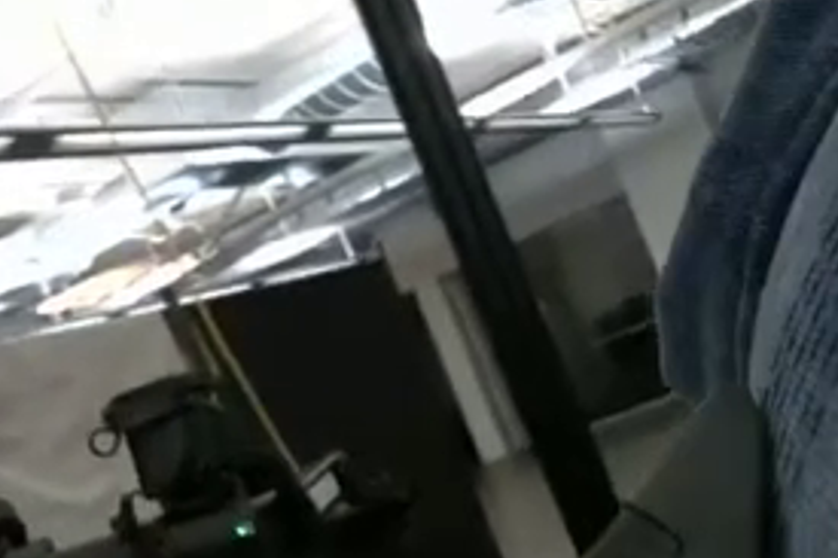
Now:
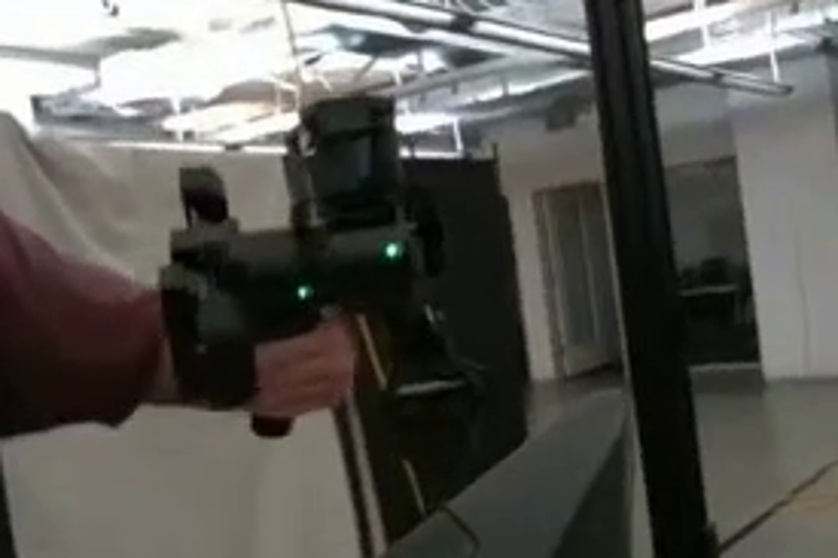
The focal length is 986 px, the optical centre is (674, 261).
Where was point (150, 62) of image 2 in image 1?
[6, 251]
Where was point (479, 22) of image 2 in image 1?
[335, 126]
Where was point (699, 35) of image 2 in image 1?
[558, 84]
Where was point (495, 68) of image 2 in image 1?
[365, 167]
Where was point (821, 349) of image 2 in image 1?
hidden
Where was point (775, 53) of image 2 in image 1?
[637, 84]
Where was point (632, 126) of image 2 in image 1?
[463, 193]
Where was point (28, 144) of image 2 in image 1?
out of view
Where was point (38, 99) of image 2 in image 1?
out of view
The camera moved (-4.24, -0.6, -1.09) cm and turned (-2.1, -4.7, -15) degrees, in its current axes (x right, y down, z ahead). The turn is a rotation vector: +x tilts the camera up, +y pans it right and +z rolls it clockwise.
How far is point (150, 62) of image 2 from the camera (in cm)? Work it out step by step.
Match in image 1: (6, 251)
Lens distortion: small
With the camera's turn undone = (6, 251) rotated by (2.1, 4.7, 15) degrees = (143, 62)
Shift in x = 143 − 150 = -7 px, too small to triangulate
Depth ≈ 474.0 cm
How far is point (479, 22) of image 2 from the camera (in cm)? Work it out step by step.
Match in image 1: (335, 126)
Lens distortion: small
With the camera's turn undone = (335, 126) rotated by (2.1, 4.7, 15) degrees = (470, 21)
Shift in x = 470 − 479 = -9 px, too small to triangulate
Depth ≈ 501.7 cm
